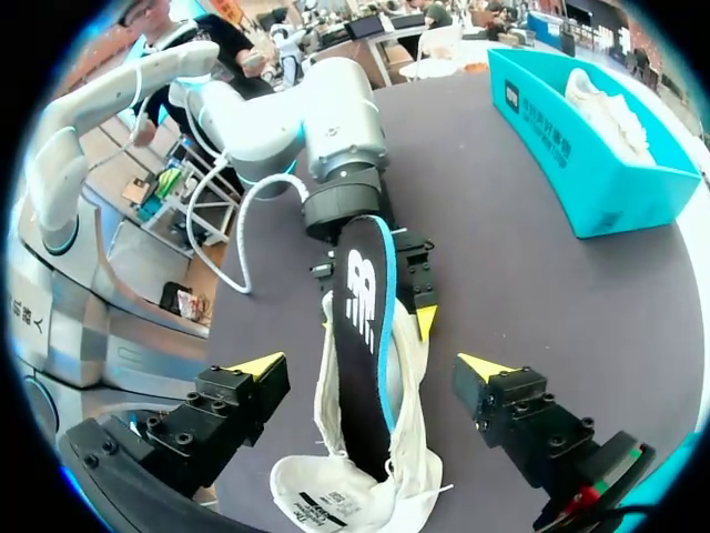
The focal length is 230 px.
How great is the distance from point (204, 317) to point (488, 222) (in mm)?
2069

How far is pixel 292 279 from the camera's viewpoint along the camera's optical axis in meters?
0.350

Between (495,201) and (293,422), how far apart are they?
0.410m

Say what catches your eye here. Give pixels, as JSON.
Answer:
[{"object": "insole", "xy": [364, 322]}]

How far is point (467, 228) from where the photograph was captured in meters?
0.281

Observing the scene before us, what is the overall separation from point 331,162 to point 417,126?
28.7 cm

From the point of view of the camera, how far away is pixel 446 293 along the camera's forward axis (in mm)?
260

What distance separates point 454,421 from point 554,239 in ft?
0.821

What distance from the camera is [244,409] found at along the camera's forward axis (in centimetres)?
6.4

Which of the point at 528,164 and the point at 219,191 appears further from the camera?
the point at 219,191

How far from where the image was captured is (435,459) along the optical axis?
0.180 meters

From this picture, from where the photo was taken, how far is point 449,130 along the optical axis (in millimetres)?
365

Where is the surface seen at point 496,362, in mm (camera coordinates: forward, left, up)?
(210, -133, -95)

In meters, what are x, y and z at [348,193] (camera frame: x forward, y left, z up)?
(0.170, 0.017, 0.060)

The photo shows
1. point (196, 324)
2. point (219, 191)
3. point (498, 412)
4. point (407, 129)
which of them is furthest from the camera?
point (219, 191)

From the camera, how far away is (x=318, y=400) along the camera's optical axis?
16.0 centimetres

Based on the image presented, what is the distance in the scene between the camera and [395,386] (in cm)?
15.7

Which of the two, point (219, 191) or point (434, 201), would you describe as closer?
point (434, 201)
